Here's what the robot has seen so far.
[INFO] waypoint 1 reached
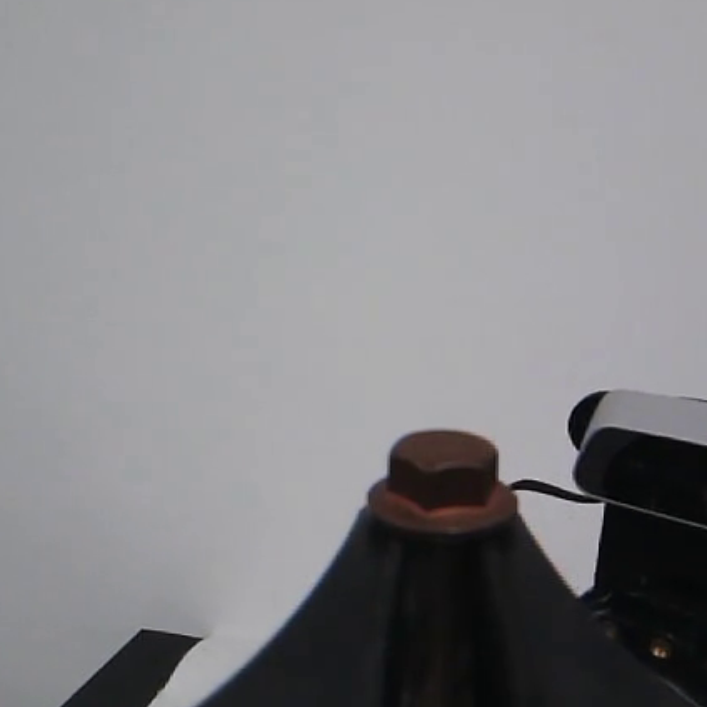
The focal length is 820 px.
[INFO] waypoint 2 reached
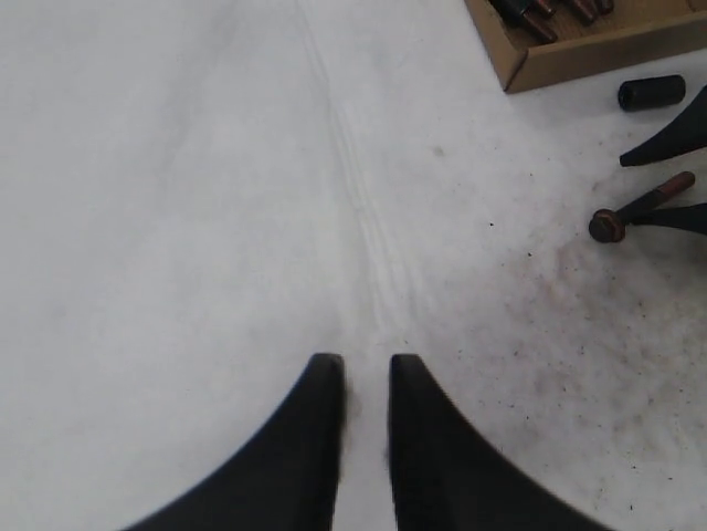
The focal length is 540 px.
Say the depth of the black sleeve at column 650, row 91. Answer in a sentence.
It's roughly 33.0 cm from the lens.
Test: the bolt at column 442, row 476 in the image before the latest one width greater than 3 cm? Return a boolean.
False
